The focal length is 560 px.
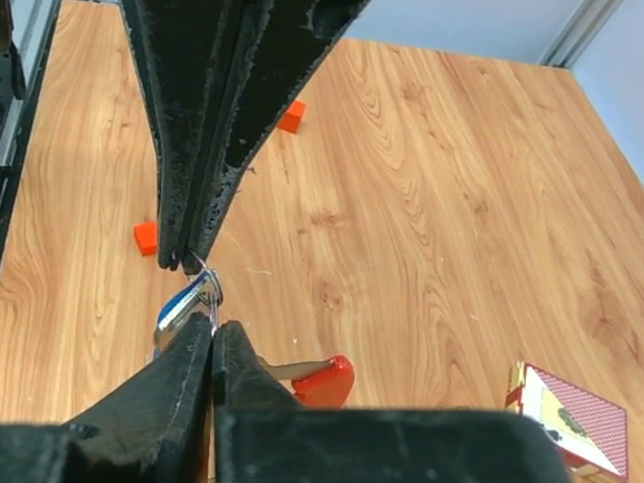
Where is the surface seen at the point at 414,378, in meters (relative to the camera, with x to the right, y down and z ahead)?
(0.074, 0.112, 0.467)

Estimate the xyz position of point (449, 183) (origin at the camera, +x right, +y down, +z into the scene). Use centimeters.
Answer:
(13.5, -6.2, 63.6)

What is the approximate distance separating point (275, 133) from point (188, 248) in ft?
1.58

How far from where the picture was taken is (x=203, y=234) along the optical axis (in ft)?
0.43

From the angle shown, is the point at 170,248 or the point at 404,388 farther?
the point at 404,388

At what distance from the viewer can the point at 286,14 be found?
3.72 inches

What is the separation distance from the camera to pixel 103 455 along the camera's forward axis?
40mm

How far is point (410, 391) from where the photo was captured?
1.502 feet

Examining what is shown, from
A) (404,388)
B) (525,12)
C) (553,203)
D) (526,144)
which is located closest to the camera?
(404,388)

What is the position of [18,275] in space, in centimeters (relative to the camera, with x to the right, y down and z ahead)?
(-23.8, 2.7, 40.7)

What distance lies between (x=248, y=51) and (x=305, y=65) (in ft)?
0.04

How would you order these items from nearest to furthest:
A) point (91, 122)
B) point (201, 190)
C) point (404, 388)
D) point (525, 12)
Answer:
point (201, 190) → point (404, 388) → point (91, 122) → point (525, 12)

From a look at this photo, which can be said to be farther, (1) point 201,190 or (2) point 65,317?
(2) point 65,317

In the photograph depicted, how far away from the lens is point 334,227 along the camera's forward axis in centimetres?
54.3

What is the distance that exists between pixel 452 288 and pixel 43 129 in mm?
418

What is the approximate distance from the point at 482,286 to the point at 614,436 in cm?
16.1

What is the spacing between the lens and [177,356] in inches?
4.29

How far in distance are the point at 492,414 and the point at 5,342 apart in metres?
0.42

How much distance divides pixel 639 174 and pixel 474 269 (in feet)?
1.13

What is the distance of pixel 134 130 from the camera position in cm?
54.3

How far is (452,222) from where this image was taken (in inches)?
23.56

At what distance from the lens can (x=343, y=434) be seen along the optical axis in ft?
0.11

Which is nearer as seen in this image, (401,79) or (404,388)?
(404,388)
